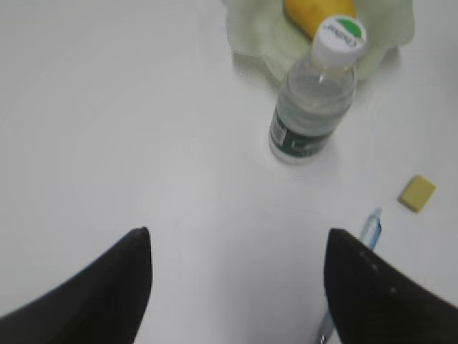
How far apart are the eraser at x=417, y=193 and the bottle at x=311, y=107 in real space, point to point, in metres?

0.161 m or so.

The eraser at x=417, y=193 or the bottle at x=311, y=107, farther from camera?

The eraser.

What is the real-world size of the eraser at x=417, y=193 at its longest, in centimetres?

3.4 cm.

